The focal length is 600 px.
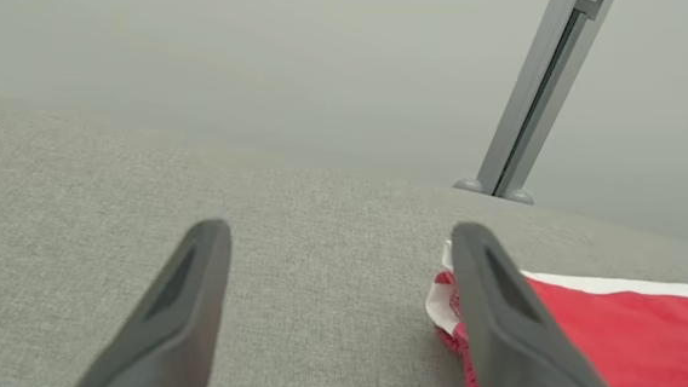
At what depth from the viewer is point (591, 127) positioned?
2.412 feet

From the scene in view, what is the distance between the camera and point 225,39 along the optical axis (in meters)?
0.69

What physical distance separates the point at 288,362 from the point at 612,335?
0.13 metres

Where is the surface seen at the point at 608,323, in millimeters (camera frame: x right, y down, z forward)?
(110, 54, 242)

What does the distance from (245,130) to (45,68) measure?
247mm

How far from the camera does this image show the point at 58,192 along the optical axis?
32.7 cm

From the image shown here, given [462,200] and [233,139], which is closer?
[462,200]

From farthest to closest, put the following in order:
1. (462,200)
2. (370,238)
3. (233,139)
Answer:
(233,139) → (462,200) → (370,238)

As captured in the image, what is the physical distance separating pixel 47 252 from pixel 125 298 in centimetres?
4.9

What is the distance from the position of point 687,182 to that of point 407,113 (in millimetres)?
385

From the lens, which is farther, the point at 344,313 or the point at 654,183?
the point at 654,183

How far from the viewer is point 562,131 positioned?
741 millimetres

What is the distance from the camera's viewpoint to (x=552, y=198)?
0.79 m

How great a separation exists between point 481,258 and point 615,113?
716mm

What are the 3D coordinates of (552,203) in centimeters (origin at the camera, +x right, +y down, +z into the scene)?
(28.3, 1.3, 79.0)

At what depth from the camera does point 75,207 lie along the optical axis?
317 millimetres

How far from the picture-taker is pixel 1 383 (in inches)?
8.51

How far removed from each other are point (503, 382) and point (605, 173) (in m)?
0.76

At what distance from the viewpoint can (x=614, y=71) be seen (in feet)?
2.29

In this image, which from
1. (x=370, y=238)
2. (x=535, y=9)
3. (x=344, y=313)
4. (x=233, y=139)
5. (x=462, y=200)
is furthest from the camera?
(x=233, y=139)

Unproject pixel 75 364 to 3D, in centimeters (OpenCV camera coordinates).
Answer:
(-10.3, 6.6, 23.0)

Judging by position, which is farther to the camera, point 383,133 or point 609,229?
point 383,133

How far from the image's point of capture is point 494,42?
26.98 inches
